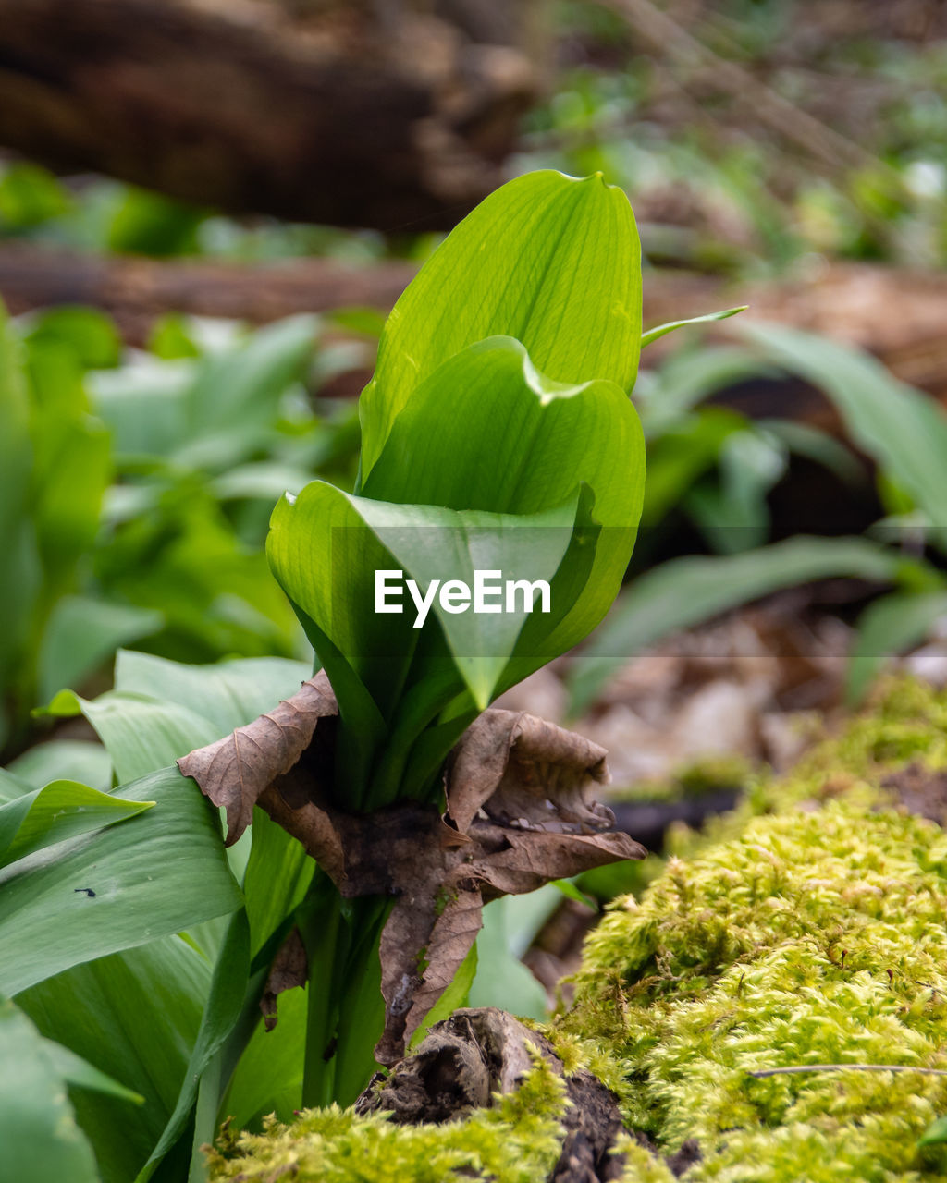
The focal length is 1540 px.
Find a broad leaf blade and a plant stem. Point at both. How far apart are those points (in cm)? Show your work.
Broad leaf blade: at (519, 292), depth: about 25.7 cm
Plant stem: at (342, 992), depth: about 27.2 cm
Gap in the image plane: about 12.4 cm
Depth gap = 27.2 - 25.7 = 1.5 cm
Straight-line distance = sqrt(gap in the image plane^2 + depth gap^2) = sqrt(12.4^2 + 1.5^2) = 12.5 cm
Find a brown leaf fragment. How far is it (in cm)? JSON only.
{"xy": [419, 845], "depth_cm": 26.2}
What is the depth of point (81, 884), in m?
0.238
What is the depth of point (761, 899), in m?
0.309
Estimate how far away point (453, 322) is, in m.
0.260
